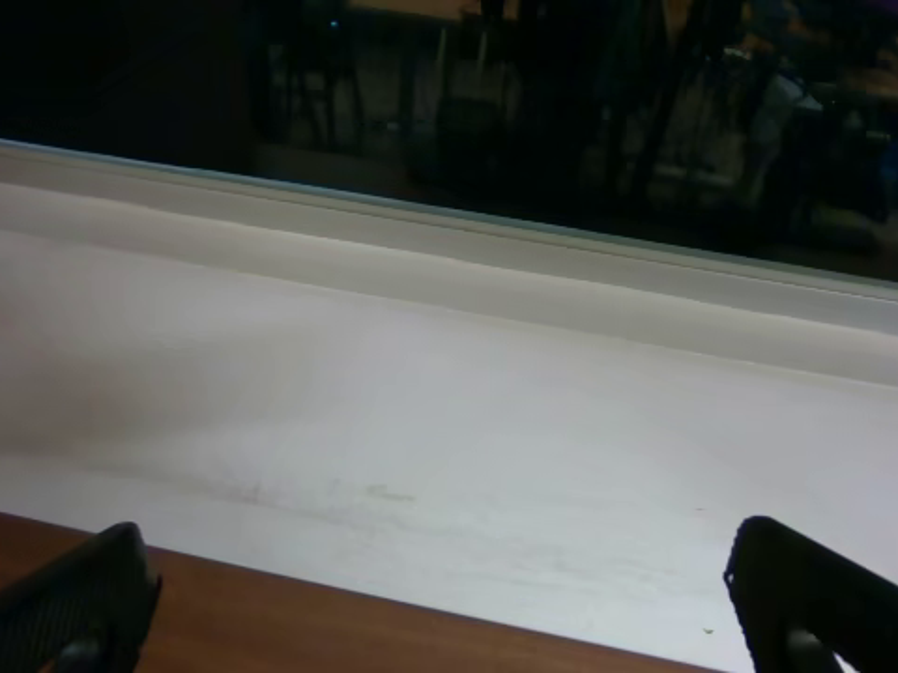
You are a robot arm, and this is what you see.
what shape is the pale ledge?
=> it's a long, flat, straight-edged strip.
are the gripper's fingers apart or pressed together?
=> they're spread wide apart.
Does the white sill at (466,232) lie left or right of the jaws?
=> Right
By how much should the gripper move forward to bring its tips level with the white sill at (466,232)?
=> Approximately 25.7 cm
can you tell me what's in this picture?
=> a smudged white ledge runs below a dark, reflective window, with a brown wood-look surface along the bottom and two black gripper fingers in the lower corners.
